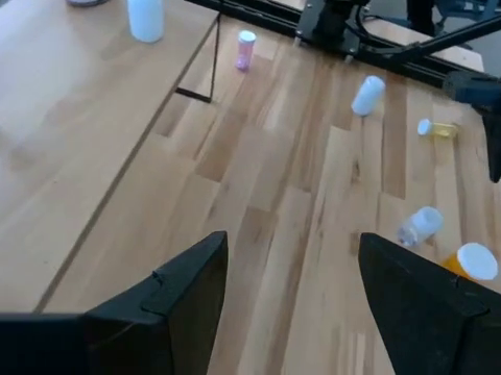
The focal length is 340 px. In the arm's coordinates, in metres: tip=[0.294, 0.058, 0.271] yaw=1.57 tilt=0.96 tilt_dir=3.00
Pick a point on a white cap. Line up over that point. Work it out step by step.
White cap: at (477, 259)
Where the gripper would land: (226, 364)
Gap right in the image ~ 0.280 m
Gap up in the image ~ 0.106 m
Image right, in the arm's axes = (cos(yaw), sin(yaw)) = (cos(1.57), sin(1.57)) = (0.001, 1.000)
Image up, in the arm's axes = (-sin(yaw), cos(yaw)) = (-1.000, 0.001)
Move = gap right * image right + gap up * image up = 0.280 * (0.001, 1.000) + 0.106 * (-1.000, 0.001) = (-0.106, 0.280) m
New position = tip + move = (0.294, 0.058) + (-0.106, 0.280) = (0.188, 0.338) m
Distance to move = sqrt((-0.106)**2 + 0.280**2) = 0.299 m
Already lined up (within 0.02 m)? 0.299 >= 0.02, so no
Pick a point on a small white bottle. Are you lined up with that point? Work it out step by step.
Small white bottle: at (424, 224)
Where the gripper would land: (226, 364)
Gap right in the image ~ 0.233 m
Gap up in the image ~ 0.155 m
Image right, in the arm's axes = (cos(yaw), sin(yaw)) = (cos(1.57), sin(1.57)) = (0.001, 1.000)
Image up, in the arm's axes = (-sin(yaw), cos(yaw)) = (-1.000, 0.001)
Move = gap right * image right + gap up * image up = 0.233 * (0.001, 1.000) + 0.155 * (-1.000, 0.001) = (-0.155, 0.233) m
New position = tip + move = (0.294, 0.058) + (-0.155, 0.233) = (0.139, 0.291) m
Distance to move = sqrt((-0.155)**2 + 0.233**2) = 0.280 m
Lined up (within 0.02 m)? 0.280 >= 0.02, so no
